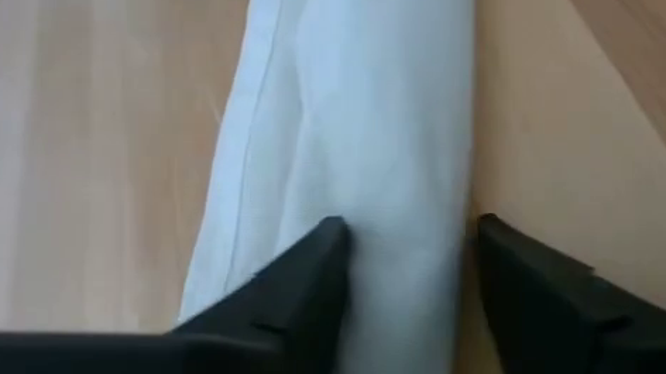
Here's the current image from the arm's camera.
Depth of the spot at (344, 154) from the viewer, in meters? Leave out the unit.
0.125
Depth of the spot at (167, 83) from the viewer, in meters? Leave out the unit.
0.186
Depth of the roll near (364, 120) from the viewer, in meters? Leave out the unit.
0.124
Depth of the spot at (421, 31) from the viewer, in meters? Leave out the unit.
0.124
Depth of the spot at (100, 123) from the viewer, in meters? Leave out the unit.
0.202
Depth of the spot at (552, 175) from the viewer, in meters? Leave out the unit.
0.102
